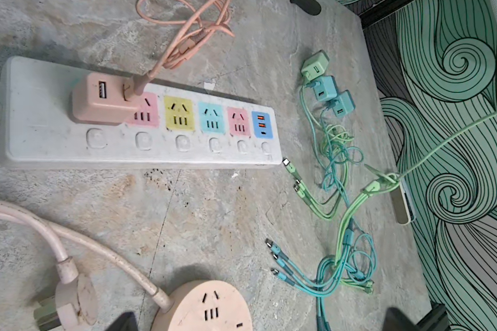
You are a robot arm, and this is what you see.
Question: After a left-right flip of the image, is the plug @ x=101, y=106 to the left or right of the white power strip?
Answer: right

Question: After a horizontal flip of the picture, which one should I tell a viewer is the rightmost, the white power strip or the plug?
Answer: the plug

